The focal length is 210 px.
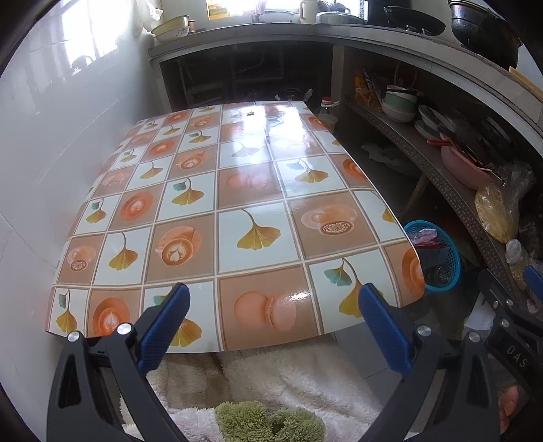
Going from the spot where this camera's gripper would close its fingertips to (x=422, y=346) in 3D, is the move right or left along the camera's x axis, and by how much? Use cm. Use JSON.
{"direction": "right", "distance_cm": 5.5}

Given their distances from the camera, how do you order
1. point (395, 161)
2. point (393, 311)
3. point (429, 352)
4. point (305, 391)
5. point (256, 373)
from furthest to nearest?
point (395, 161), point (256, 373), point (305, 391), point (393, 311), point (429, 352)

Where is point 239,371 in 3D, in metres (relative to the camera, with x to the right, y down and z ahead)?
(-0.039, 0.173, 0.209)

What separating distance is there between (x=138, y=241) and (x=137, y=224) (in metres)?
0.04

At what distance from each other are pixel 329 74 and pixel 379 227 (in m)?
1.15

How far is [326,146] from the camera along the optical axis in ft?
1.20

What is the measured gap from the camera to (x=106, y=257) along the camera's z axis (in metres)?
0.23

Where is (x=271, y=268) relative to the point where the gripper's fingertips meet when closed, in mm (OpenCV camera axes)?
(0, 7, 88)

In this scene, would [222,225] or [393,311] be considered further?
[222,225]

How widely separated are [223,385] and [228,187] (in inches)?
11.18

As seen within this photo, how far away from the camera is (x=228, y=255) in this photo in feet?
0.77

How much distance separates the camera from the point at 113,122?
1.577ft

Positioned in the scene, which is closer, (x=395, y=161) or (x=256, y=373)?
(x=256, y=373)

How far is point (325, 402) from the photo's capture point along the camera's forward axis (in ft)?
0.55

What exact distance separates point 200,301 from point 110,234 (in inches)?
8.15

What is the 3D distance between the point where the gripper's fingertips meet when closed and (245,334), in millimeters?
85

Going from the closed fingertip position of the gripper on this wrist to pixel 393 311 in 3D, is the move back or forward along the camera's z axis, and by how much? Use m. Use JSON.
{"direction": "back", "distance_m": 0.054}

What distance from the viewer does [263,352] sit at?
8.39 inches

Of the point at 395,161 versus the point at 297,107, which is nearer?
the point at 297,107

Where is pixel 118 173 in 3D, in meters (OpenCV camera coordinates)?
(-0.346, -0.123, 0.366)

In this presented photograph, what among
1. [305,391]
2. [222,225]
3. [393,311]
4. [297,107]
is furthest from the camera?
[297,107]

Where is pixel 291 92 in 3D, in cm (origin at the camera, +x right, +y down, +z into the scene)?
(12.3, -86.9, 112.4)

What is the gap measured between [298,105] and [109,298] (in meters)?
0.60

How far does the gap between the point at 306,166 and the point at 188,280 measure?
0.815ft

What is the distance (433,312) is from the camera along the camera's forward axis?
55.7 centimetres

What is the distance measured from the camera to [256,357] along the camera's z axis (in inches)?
8.35

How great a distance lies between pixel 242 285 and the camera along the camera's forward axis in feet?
0.68
